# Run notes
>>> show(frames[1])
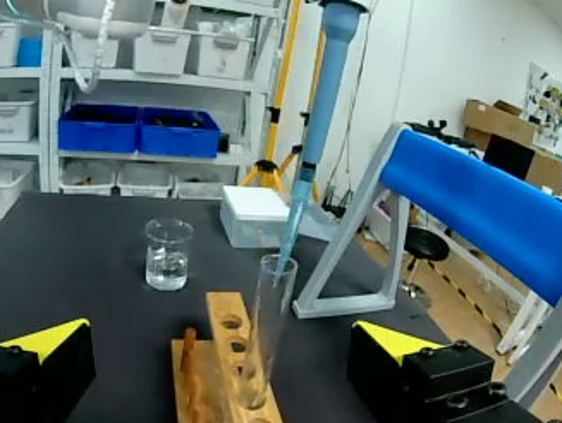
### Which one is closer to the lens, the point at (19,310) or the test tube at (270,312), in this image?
test tube at (270,312)

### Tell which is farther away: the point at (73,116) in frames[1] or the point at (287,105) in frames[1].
point at (287,105) in frames[1]

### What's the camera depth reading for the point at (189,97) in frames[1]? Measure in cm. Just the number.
224.9

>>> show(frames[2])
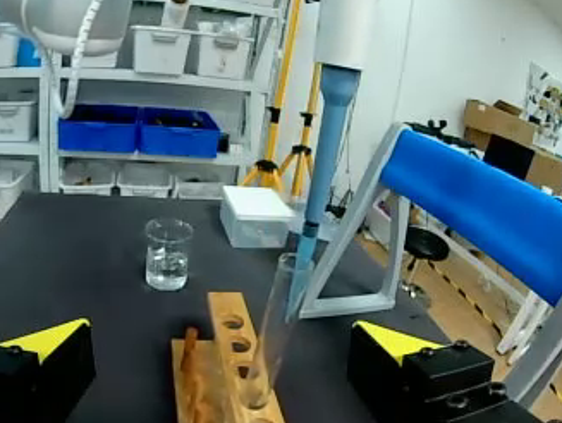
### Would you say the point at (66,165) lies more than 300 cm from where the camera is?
No.

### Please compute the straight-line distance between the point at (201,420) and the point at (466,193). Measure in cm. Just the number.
30.1

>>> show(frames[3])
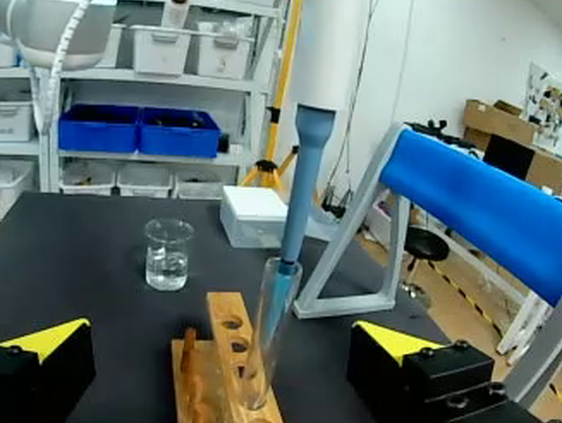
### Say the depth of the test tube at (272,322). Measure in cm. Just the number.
20.4

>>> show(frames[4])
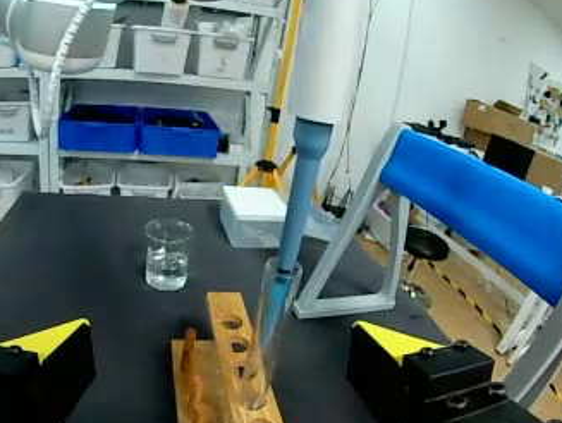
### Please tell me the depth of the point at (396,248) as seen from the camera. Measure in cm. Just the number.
48.8

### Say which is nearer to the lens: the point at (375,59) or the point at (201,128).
point at (201,128)

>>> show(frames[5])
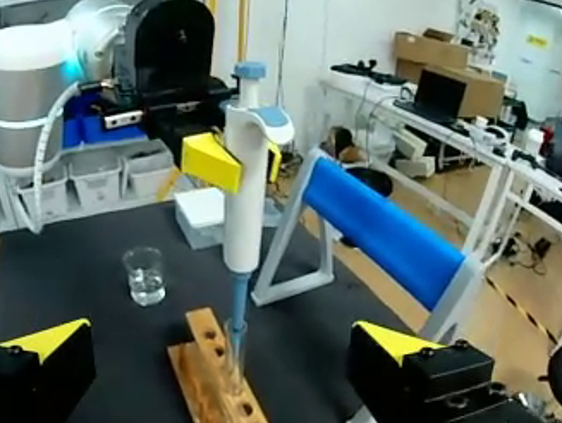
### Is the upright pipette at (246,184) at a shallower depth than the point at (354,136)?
Yes.

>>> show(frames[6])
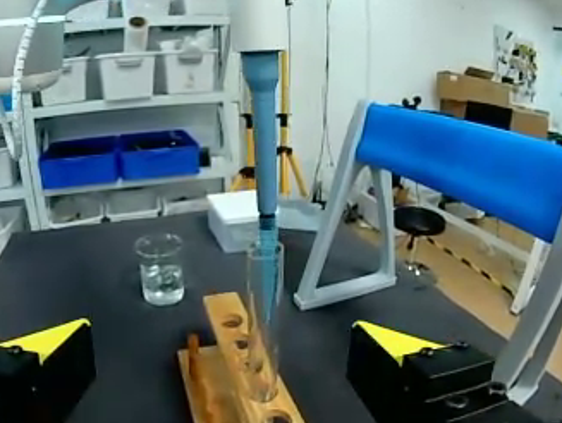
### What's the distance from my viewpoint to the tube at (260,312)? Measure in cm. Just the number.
20.4

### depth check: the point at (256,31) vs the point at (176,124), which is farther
point at (176,124)

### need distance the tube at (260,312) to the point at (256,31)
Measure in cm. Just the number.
14.8

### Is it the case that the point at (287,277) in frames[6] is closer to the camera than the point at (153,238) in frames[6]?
No.

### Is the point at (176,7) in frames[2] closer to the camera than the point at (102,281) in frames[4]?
No.

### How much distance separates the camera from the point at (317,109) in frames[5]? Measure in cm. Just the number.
304.9

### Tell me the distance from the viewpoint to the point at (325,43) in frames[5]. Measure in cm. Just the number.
277.8

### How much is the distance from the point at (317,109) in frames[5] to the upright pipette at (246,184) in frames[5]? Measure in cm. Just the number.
297.7

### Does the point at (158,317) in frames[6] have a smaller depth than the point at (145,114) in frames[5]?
No.

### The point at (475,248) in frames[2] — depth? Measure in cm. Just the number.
274.3

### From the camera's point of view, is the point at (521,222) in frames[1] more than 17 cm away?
Yes.

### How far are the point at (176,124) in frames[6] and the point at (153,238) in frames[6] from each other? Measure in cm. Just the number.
198.8

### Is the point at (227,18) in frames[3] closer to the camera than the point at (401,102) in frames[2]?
Yes.

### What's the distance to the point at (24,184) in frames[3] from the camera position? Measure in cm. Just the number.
168.4

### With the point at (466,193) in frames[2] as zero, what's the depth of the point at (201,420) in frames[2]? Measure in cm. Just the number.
-5.3

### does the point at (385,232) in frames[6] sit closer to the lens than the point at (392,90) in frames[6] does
Yes.

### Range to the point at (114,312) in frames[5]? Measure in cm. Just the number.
55.5

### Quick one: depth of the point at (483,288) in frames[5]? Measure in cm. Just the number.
188.3

